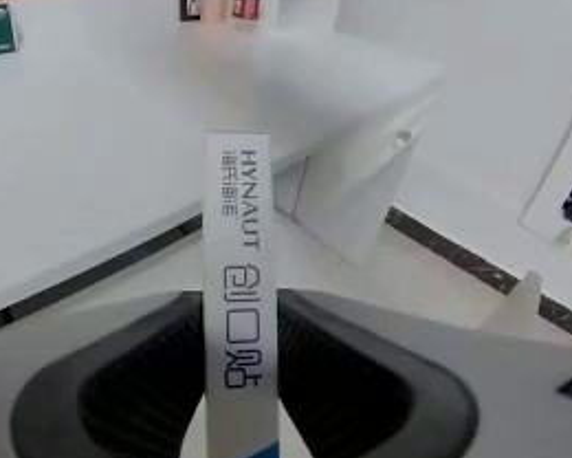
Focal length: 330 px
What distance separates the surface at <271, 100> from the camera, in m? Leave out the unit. 0.411
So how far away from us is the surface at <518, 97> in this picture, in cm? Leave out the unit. 91.7
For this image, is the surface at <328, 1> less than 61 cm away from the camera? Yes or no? no
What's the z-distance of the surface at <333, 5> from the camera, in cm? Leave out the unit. 81.9
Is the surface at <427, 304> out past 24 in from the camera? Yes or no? yes
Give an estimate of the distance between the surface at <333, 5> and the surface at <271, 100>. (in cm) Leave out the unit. 64.5
